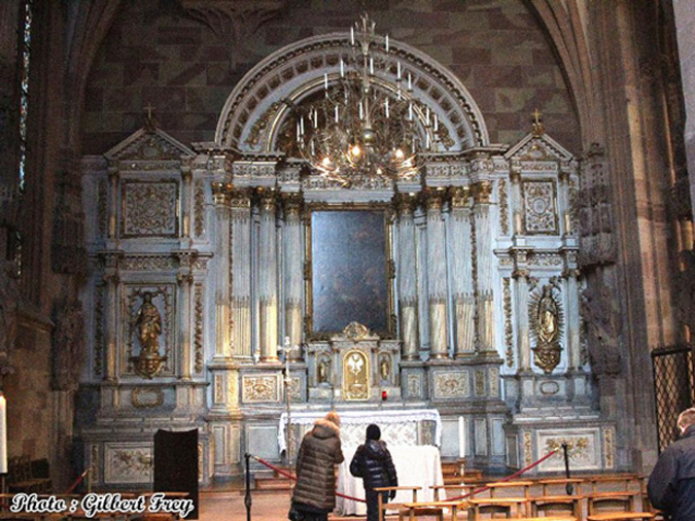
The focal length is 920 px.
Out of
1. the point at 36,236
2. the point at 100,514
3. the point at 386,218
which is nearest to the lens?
the point at 100,514

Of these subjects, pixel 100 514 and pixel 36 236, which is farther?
pixel 36 236

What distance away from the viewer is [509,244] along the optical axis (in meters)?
17.3

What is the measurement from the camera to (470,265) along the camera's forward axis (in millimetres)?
17234

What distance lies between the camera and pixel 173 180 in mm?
17000

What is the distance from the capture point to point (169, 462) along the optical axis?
10109mm

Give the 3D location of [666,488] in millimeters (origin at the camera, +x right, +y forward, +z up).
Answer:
(1848, 5312, -1321)

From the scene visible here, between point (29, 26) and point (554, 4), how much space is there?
9.61 metres

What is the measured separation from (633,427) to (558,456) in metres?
1.34

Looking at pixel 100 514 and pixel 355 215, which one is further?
pixel 355 215

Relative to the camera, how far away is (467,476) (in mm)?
14695

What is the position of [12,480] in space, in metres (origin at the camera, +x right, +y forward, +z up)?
(-4.45, 12.20, -2.92)

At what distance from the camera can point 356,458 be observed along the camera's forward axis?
877 centimetres

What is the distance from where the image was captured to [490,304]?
17.0m

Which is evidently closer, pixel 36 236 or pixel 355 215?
pixel 36 236

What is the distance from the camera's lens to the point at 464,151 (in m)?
17.3

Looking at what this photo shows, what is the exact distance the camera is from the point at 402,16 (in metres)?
18.0

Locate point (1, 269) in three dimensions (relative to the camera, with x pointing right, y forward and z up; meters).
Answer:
(-4.29, 11.38, -0.11)

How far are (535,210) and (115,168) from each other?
7901 millimetres

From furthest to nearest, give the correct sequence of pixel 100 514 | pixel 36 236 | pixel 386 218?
1. pixel 386 218
2. pixel 36 236
3. pixel 100 514

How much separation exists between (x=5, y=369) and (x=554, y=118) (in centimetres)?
1137

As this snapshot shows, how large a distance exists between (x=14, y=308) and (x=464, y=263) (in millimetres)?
8476

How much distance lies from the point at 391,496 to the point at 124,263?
9.37 meters
